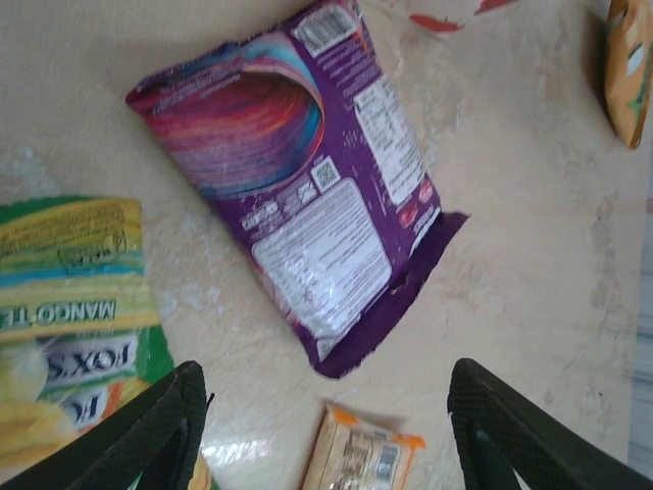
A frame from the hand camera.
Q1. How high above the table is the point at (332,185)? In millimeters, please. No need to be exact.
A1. 31

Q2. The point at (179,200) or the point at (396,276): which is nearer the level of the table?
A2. point at (179,200)

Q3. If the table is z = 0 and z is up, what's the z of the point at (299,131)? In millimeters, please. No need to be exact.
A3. 32

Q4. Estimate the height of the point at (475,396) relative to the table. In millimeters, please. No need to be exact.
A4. 127

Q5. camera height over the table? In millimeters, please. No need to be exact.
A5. 170

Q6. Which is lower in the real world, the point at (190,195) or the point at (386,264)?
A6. point at (190,195)

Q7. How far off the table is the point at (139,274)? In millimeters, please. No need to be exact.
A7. 26

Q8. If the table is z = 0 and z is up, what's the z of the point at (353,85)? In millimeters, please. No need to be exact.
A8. 34

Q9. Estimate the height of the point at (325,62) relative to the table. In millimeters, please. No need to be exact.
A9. 31

